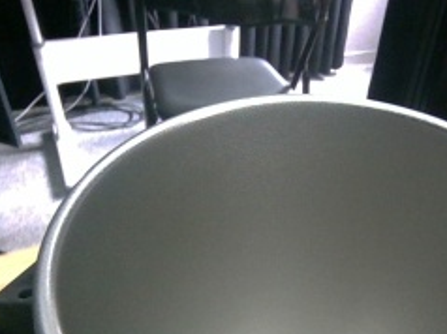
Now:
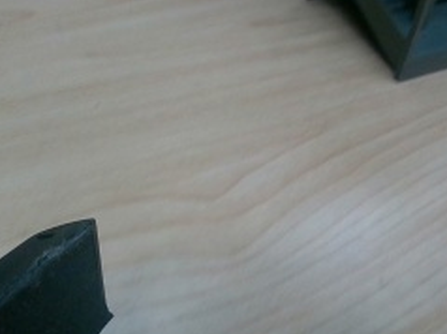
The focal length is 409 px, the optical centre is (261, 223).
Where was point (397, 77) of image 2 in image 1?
out of view
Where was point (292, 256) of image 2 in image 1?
out of view
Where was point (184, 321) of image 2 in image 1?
out of view
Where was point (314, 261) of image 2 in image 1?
out of view
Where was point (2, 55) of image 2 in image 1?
out of view
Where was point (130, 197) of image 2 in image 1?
out of view
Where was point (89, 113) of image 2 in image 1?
out of view
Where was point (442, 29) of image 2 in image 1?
out of view
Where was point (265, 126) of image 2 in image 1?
out of view
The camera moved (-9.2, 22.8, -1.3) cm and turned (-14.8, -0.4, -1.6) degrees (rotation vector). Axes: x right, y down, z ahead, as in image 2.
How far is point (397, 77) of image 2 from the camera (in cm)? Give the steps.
Same point in image 1: out of view, so can't triangulate
Depth ≈ 20.3 cm
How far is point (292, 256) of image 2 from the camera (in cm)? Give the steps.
Same point in image 1: out of view, so can't triangulate
Depth ≈ 14.1 cm
